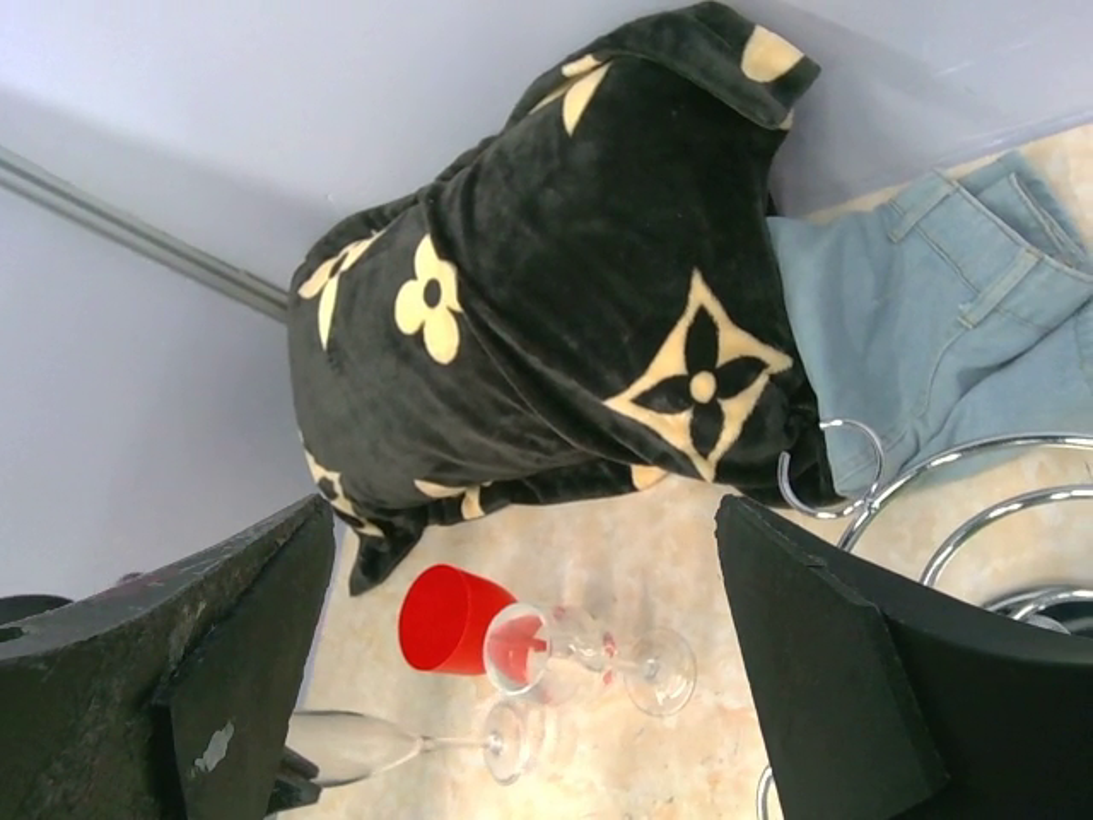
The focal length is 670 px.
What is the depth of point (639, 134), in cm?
46.7
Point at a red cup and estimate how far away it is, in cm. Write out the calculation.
Pixel: (450, 607)
Edge pixels: (429, 671), (471, 574)
Apparent size = √((471 - 429)² + (671 - 574)²) = 106 px
True size ≈ 7.8 cm
Distance = focal length × true size / apparent size = 670 × 7.8 / 106 = 49.3 cm
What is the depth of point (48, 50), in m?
0.594
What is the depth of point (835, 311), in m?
0.501
